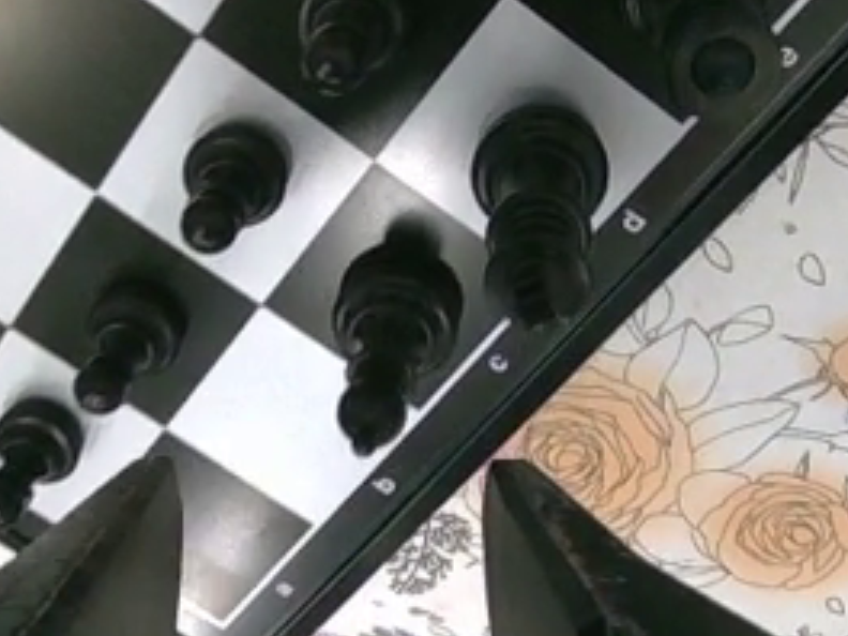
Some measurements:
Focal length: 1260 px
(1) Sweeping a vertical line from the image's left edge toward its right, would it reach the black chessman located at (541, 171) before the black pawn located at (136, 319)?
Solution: no
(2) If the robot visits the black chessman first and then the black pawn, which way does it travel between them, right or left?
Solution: left
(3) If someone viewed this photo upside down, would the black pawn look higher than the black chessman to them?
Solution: yes
